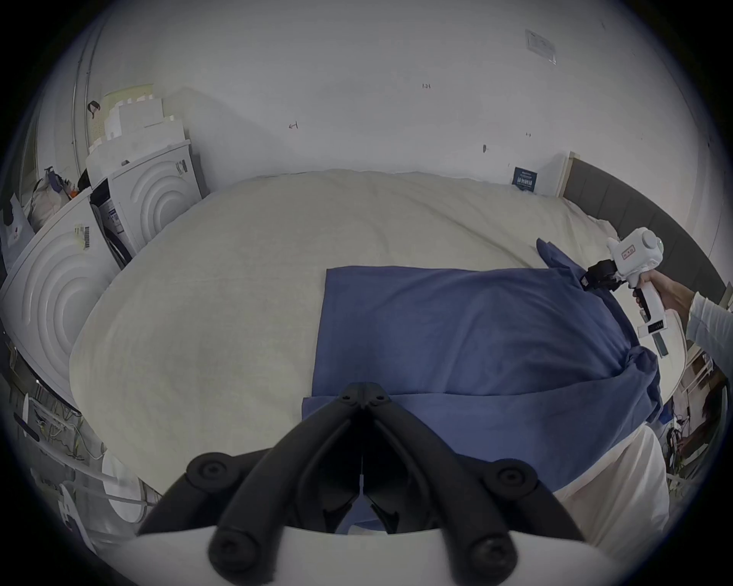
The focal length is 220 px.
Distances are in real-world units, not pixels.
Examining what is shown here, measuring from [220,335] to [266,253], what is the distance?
197 mm

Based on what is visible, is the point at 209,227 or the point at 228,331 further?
the point at 209,227

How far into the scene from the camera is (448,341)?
25.2 centimetres

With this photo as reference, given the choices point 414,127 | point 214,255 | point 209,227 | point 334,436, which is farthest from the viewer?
point 414,127

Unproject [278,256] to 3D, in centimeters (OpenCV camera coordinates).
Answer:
(-16.8, -7.2, 38.8)

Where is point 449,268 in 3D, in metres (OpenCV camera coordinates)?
(0.145, -0.044, 0.359)

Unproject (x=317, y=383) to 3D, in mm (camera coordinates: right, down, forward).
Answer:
(-54, 98, 218)

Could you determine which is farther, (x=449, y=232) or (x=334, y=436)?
(x=449, y=232)

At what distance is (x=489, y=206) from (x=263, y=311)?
0.709 meters

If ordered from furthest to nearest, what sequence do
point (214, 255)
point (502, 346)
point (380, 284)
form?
point (214, 255), point (380, 284), point (502, 346)

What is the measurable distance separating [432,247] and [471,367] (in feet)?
0.824

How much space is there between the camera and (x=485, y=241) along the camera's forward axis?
0.426 m

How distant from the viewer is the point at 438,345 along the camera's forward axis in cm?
24.9

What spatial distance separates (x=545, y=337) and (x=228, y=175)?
150.5 cm

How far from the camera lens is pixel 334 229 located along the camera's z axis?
0.455 m

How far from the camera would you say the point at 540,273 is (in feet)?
1.106

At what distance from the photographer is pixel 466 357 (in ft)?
0.773

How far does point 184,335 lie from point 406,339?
0.332 m

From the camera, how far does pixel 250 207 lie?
0.595 meters

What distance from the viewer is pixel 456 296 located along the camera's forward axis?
0.993ft

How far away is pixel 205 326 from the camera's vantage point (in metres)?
0.269

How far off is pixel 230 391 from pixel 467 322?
0.312 metres

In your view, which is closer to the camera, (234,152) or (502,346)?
(502,346)
